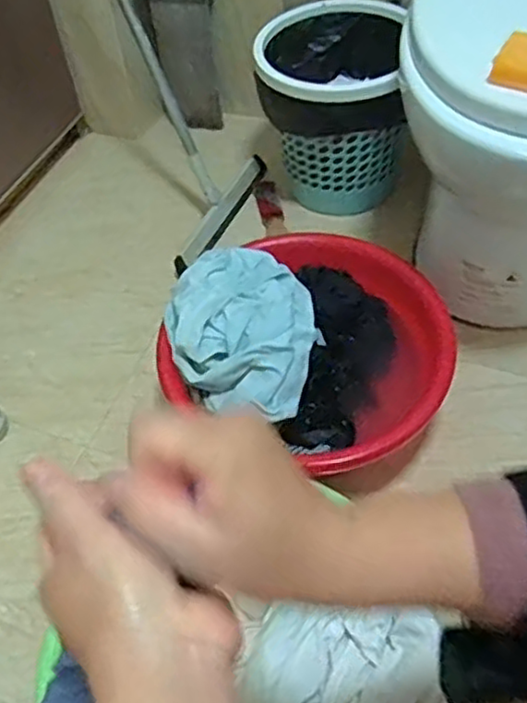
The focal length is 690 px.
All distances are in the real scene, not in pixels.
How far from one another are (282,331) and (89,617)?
21.50 inches

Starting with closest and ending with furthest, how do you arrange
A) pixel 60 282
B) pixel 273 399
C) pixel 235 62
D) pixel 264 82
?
pixel 273 399 < pixel 264 82 < pixel 60 282 < pixel 235 62

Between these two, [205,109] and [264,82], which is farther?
[205,109]

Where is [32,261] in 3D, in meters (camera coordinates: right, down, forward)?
(-0.386, -0.153, 1.133)

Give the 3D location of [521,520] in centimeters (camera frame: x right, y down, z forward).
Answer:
(11.3, 7.3, 31.5)

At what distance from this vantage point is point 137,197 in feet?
4.014

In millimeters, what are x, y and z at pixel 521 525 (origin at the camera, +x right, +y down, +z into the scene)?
(113, 75, 313)

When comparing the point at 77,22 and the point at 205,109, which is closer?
the point at 77,22

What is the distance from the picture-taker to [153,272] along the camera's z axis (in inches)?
43.06

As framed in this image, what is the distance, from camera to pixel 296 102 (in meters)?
0.996

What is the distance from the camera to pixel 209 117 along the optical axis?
1.291m

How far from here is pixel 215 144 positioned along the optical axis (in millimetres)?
1323

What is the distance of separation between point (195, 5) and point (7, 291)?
1.885 ft

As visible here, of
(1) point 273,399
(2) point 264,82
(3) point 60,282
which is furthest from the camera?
(3) point 60,282

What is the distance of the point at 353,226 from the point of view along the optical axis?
3.772 ft

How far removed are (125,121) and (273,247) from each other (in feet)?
1.627

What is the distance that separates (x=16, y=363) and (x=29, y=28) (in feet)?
2.089

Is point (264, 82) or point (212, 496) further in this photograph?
point (264, 82)

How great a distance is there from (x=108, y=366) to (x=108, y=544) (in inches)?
28.03

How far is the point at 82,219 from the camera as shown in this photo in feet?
3.918

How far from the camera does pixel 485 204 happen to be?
81.3cm

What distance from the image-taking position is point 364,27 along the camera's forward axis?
42.08 inches

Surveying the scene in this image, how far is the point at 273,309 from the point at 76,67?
724 millimetres
